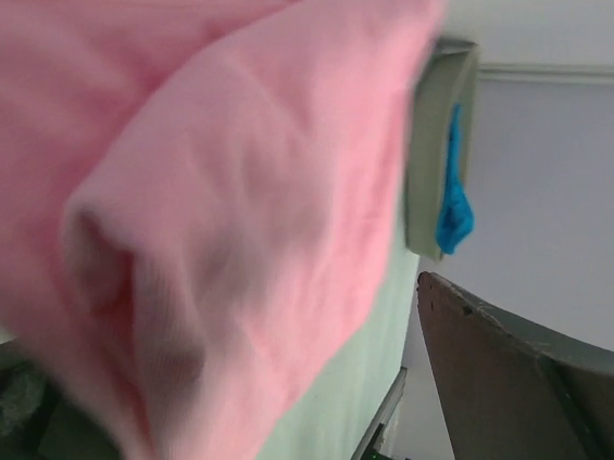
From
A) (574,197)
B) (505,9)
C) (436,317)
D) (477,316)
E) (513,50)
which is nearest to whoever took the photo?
(477,316)

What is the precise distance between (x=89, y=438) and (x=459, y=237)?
646 mm

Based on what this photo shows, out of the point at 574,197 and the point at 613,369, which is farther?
the point at 574,197

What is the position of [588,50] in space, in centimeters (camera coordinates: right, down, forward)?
(42.2, -27.0, 64.3)

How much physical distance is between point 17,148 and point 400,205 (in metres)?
0.612

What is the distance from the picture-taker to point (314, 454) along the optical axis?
54.1 cm

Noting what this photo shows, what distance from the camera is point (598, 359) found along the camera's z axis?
73mm

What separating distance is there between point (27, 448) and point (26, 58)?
0.348 feet

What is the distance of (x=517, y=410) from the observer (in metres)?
0.084

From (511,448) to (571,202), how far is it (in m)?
0.917

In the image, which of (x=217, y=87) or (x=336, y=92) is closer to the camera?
(x=217, y=87)

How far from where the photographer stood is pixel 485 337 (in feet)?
0.318

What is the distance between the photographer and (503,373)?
8.9 centimetres

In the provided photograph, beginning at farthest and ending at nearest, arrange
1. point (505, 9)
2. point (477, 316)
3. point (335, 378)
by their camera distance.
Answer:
point (335, 378) → point (505, 9) → point (477, 316)

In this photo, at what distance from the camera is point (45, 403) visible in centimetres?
7.5

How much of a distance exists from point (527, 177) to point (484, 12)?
483 mm

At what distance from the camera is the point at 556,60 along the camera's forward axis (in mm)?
750

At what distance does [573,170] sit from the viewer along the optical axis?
846mm

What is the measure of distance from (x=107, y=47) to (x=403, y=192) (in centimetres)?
58.7

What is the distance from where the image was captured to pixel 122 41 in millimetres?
135

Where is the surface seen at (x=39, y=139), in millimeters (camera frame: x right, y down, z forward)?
(-76, -26, 117)

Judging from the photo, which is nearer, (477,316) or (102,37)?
(477,316)

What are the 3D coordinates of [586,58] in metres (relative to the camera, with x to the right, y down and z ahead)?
(0.457, -0.282, 0.702)
